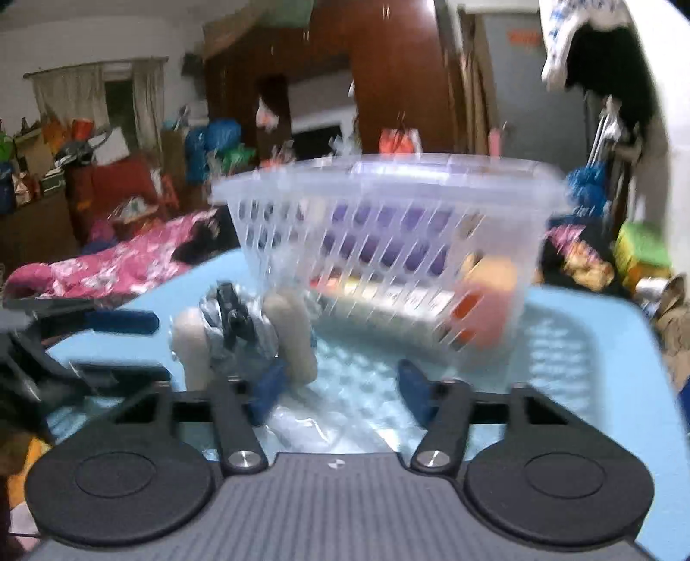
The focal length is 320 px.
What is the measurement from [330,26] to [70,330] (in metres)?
2.931

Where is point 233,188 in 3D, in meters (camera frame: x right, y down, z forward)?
(-0.094, -0.087, 0.258)

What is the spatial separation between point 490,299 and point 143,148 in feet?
12.771

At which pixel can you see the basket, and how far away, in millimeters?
(388, 241), 208 millimeters

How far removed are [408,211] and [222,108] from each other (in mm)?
3675

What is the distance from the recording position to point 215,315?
164 millimetres

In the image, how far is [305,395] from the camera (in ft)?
0.698

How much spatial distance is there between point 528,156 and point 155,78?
401.0cm

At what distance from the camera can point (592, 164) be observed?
1.194 metres

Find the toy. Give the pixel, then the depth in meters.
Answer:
[245,337], 0.164 meters

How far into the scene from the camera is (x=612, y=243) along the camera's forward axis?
1.078m

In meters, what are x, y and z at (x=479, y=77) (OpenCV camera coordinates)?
(1.135, -1.745, 2.066)

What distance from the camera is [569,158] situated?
188.9 cm

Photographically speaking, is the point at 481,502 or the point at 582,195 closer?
the point at 481,502

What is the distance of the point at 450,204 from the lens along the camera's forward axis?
0.164m

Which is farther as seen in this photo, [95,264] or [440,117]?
[440,117]

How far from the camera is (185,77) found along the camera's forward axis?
3020mm

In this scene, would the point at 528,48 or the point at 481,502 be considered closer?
the point at 481,502

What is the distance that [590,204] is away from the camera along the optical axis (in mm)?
1090
